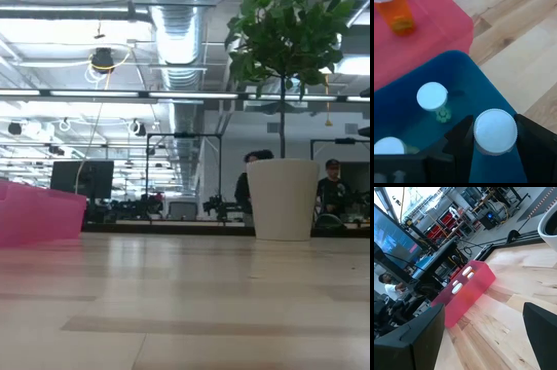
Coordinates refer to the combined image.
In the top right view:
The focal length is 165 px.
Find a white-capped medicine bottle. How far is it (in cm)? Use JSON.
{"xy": [495, 130], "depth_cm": 9.1}
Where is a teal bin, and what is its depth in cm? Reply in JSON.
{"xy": [385, 114], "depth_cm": 17.4}
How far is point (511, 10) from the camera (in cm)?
27.9
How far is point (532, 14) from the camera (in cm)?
27.7
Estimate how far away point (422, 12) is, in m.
0.272
